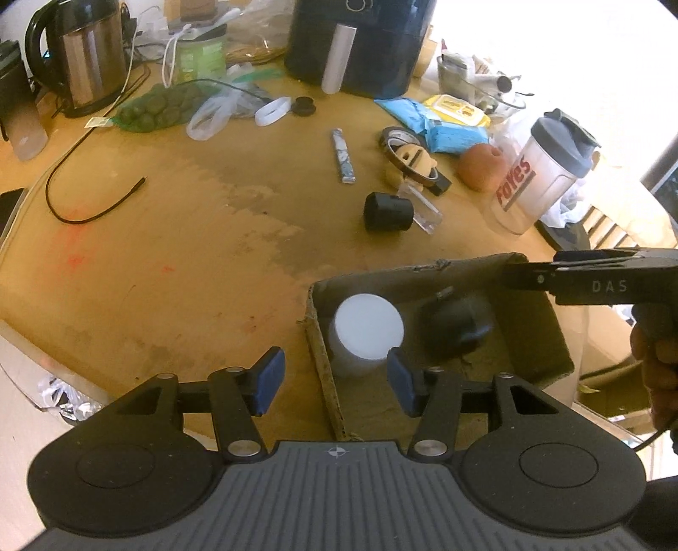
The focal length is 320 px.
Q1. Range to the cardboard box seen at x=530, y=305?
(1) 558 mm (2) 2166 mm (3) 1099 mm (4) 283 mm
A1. 4

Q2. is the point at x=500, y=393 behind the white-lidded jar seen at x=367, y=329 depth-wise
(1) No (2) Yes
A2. 1

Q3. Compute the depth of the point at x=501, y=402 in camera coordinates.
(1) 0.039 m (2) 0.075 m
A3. 2

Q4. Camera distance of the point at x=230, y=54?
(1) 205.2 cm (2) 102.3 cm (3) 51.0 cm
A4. 3

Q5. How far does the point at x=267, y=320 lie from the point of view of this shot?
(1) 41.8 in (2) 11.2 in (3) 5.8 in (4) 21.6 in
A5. 2

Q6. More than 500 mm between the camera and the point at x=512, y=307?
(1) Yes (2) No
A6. 2

